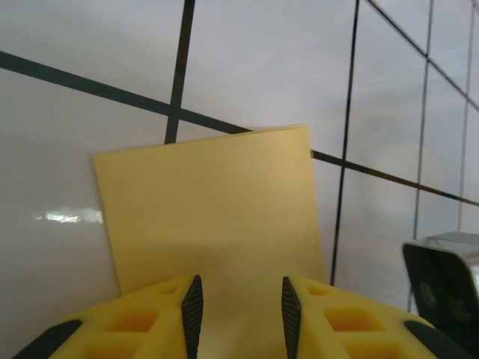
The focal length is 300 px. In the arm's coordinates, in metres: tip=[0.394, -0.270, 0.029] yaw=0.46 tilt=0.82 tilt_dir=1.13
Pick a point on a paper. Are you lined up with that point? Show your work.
Paper: at (210, 203)
Going straight down, the gripper lands at: (209, 275)
Gap right in the picture ≈ 0.000 m
Gap up in the picture ≈ 0.027 m
Picture right, in the arm's axes = (cos(yaw), sin(yaw)) = (cos(0.46), sin(0.46)) = (0.896, 0.444)
Picture up, in the arm's axes = (-sin(yaw), cos(yaw)) = (-0.444, 0.896)
Move = gap right × picture right + gap up × picture up = 0.000 × (0.896, 0.444) + 0.027 × (-0.444, 0.896) = (-0.012, 0.024) m
New position = tip + move = (0.394, -0.270) + (-0.012, 0.024) = (0.382, -0.246) m
Length of the move = √((-0.012)² + 0.024²) = 0.027 m
Lined up (within 0.02 m)? 0.027 ≥ 0.02, so no
